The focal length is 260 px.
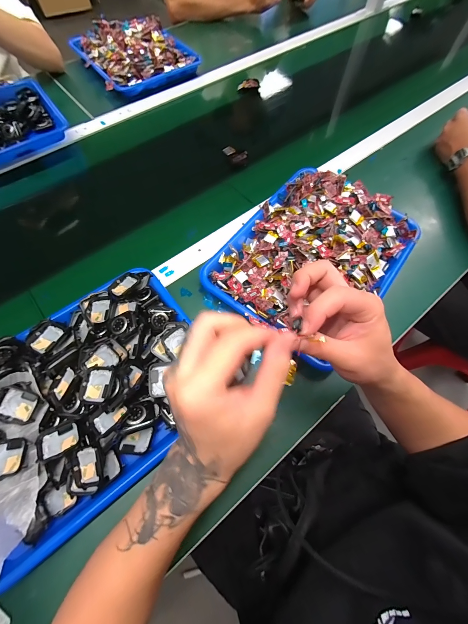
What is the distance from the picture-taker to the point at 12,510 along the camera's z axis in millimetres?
267

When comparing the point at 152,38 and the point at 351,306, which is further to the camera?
the point at 152,38

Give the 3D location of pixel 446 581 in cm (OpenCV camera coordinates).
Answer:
(16.6, 21.0, 20.1)

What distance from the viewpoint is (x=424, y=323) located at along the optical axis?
70.4cm

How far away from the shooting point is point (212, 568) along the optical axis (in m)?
0.455

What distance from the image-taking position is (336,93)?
106.2 cm

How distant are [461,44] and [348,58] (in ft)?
3.014

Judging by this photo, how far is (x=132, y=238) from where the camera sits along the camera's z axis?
0.634 m

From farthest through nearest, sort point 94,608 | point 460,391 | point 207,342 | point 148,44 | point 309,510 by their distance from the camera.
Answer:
point 460,391
point 148,44
point 309,510
point 94,608
point 207,342

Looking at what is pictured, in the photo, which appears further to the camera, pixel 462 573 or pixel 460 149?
pixel 460 149

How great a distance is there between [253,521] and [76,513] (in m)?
0.261

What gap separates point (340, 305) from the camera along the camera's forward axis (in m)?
0.204

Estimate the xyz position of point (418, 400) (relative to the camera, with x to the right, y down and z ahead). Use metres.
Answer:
(0.188, 0.091, 0.263)

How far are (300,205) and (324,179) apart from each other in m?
0.082

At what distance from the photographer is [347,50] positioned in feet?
3.095

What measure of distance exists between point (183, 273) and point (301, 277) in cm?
25.4

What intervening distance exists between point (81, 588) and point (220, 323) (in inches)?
9.48

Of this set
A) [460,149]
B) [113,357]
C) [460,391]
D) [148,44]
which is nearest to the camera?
[113,357]

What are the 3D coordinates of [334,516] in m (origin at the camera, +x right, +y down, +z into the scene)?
(0.140, 0.286, 0.361)

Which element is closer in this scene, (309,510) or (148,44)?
(309,510)

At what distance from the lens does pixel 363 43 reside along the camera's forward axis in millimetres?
907

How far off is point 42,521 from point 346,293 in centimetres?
39.0

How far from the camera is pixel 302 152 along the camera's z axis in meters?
1.312
